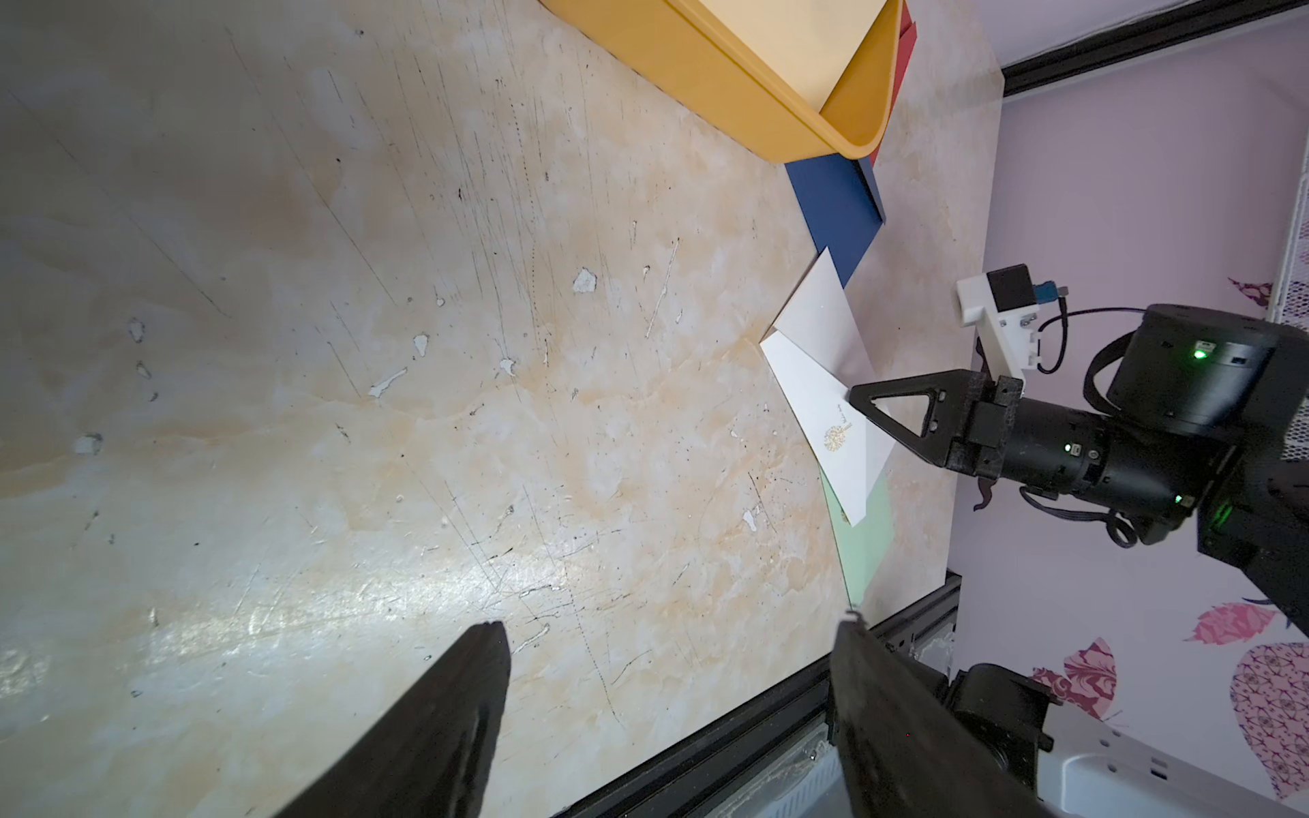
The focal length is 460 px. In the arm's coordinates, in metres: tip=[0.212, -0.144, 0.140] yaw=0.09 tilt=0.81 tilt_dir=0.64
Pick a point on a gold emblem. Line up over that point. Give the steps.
Gold emblem: pixel (835, 437)
Spot straight below the gripper: (450, 501)
Gap right in the image ~ 0.331 m
Gap up in the image ~ -0.013 m (measured in the arm's xy plane; from this camera angle, the point appears above the landing spot)
Image right, in the arm's axes = (cos(yaw), sin(yaw)) = (cos(0.09), sin(0.09)) = (0.996, 0.090)
Image up, in the arm's axes = (-sin(yaw), cos(yaw)) = (-0.090, 0.996)
Move = gap right * image right + gap up * image up = 0.331 * (0.996, 0.090) + (-0.013) * (-0.090, 0.996) = (0.331, 0.017) m
Goal = tip + move = (0.212, -0.144) + (0.331, 0.017) = (0.543, -0.127) m
Length of the move = sqrt(0.331**2 + 0.017**2) = 0.331 m
Lined up before moving (within 0.02 m)? 0.331 >= 0.02, so no
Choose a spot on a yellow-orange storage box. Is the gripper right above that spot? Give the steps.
Yellow-orange storage box: pixel (709, 79)
Spot straight below the gripper: (450, 501)
Gap right in the image ~ 0.113 m
Gap up in the image ~ 0.182 m
Image right, in the arm's axes = (cos(yaw), sin(yaw)) = (cos(0.09), sin(0.09)) = (0.996, 0.090)
Image up, in the arm's axes = (-sin(yaw), cos(yaw)) = (-0.090, 0.996)
Move = gap right * image right + gap up * image up = 0.113 * (0.996, 0.090) + 0.182 * (-0.090, 0.996) = (0.096, 0.191) m
Goal = tip + move = (0.212, -0.144) + (0.096, 0.191) = (0.308, 0.047) m
Length of the move = sqrt(0.096**2 + 0.191**2) = 0.214 m
Lined up (within 0.02 m)? 0.214 >= 0.02, so no
